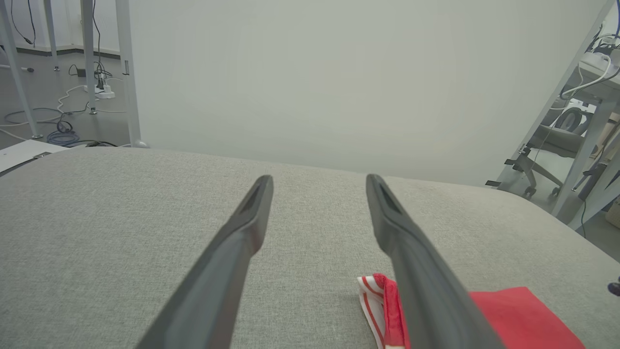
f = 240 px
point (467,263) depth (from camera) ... 31.1 centimetres.
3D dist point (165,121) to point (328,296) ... 63.5 centimetres.
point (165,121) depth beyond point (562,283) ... 32.1 centimetres.
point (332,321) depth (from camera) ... 21.3 centimetres.
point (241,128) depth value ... 66.6 centimetres.
